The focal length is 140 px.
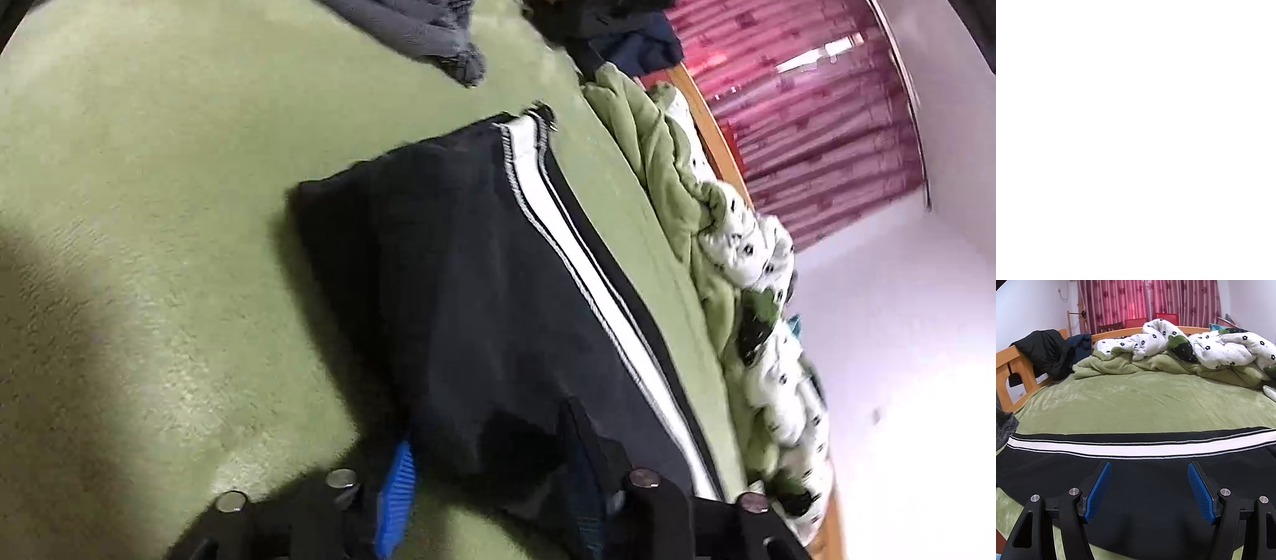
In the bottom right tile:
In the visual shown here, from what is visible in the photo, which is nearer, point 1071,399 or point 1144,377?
point 1071,399

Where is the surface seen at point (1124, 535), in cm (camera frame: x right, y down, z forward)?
(-2.3, 17.5, 16.5)

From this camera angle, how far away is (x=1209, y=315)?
1650 mm

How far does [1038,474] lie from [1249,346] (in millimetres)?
899

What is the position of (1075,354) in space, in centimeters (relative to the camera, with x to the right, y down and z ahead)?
(-47.8, -50.8, 94.7)

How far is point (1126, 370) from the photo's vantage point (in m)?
0.766

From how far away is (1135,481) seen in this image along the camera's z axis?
0.247m

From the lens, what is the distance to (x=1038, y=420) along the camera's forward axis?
1.683 feet

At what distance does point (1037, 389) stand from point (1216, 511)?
3.547 ft

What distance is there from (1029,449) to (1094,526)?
33.0cm

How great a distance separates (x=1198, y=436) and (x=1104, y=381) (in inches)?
22.69

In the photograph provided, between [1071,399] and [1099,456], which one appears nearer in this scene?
[1099,456]

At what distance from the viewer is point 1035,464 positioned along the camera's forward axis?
30.1cm

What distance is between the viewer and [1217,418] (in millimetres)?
383

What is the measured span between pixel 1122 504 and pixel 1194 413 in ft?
1.092

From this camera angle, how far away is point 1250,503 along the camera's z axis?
0.054 metres

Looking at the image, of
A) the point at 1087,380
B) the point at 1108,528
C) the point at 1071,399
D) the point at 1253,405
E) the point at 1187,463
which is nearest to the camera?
the point at 1108,528

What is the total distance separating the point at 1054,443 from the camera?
0.355 meters

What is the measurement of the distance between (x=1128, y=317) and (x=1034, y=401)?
2.014 meters

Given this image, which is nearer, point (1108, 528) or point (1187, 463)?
point (1108, 528)

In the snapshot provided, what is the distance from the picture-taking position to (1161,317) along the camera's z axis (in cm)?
172.6

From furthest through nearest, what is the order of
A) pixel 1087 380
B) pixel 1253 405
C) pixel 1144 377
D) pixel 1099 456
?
1. pixel 1087 380
2. pixel 1144 377
3. pixel 1253 405
4. pixel 1099 456

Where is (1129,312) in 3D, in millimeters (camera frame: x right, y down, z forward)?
(-148, -1745, 1842)
